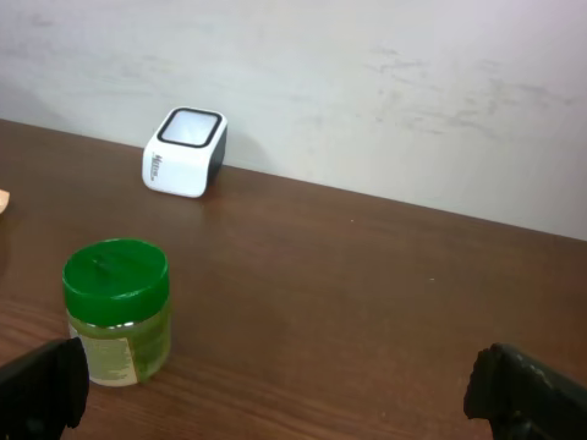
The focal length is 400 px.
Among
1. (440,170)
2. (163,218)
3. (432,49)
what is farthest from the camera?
(440,170)

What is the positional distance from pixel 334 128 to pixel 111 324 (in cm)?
44.1

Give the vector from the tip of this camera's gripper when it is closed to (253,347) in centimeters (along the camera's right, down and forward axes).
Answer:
(-2.8, 7.1, 23.0)

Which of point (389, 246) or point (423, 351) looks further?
point (389, 246)

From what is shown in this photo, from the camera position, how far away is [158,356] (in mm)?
278

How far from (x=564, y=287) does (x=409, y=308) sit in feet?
0.714

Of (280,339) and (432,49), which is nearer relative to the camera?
(280,339)

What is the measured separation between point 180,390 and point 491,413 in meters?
0.242

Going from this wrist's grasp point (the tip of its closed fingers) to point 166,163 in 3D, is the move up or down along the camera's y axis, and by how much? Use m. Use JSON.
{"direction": "up", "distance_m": 0.109}

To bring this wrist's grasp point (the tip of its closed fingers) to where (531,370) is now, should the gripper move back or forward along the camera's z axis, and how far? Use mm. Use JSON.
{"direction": "back", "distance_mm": 17}

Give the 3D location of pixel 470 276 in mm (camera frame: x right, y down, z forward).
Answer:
(204, 66, 469)

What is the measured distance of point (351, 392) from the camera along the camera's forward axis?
302 mm

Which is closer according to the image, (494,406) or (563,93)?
(494,406)

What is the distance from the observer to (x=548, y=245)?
57.1 cm

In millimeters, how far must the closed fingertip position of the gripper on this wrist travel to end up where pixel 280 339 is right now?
254

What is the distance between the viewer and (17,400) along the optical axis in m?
0.072

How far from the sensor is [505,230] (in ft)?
1.936

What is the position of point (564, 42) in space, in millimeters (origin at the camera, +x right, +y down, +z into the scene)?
(324, -213, 487)

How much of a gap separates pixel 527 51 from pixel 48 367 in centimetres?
59.0

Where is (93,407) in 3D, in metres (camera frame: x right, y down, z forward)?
(-0.134, 0.126, 0.257)

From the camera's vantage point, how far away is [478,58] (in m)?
0.513

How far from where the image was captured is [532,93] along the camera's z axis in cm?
52.0

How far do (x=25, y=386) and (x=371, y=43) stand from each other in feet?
1.803

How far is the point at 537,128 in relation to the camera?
540 millimetres

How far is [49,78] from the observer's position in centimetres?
64.1

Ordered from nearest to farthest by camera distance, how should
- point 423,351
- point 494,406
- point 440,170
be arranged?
point 494,406
point 423,351
point 440,170

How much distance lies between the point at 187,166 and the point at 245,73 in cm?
17.3
